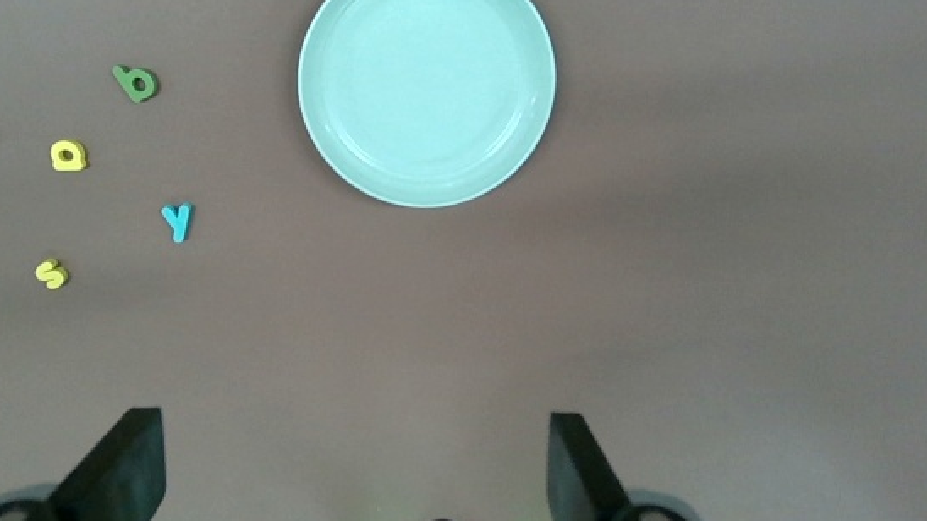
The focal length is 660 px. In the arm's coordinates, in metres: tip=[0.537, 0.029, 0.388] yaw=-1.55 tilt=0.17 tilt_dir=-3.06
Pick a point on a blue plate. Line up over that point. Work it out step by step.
Blue plate: at (425, 60)
Spot straight below the gripper: (381, 129)
Gap right in the picture ≈ 0.036 m
Gap up in the picture ≈ 0.056 m
Picture right, in the arm's axes = (cos(yaw), sin(yaw)) = (cos(-1.55), sin(-1.55)) = (0.021, -1.000)
Picture up, in the arm's axes = (-sin(yaw), cos(yaw)) = (1.000, 0.021)
Move = gap right × picture right + gap up × picture up = 0.036 × (0.021, -1.000) + 0.056 × (1.000, 0.021) = (0.057, -0.035) m
Target = tip + move = (0.537, 0.029) + (0.057, -0.035) = (0.594, -0.006) m
Distance to move = √(0.057² + (-0.035)²) = 0.067 m
Lined up already (within 0.02 m)? 0.067 ≥ 0.02, so no
